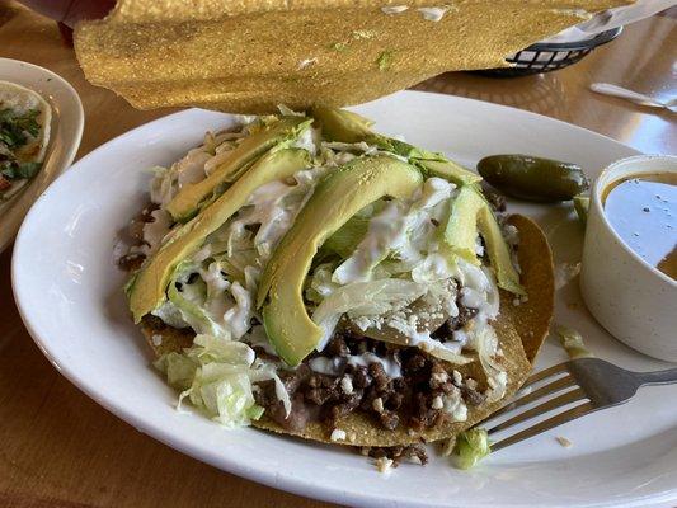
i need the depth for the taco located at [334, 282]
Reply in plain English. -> Somewhere near 34.4 cm.
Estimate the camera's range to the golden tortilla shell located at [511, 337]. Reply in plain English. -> The golden tortilla shell located at [511, 337] sits about 36.5 cm away.
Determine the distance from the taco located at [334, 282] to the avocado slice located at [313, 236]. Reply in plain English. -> approx 1.7 cm
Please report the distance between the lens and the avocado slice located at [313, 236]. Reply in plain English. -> Depth: 34.1 cm.
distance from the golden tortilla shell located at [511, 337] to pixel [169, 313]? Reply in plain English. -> Roughly 12.1 cm.
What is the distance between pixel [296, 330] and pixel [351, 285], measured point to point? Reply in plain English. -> approx 2.5 cm
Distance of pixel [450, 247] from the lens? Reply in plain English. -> That's 35.7 cm.
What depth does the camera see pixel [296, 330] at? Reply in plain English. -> Maybe 33.2 cm.
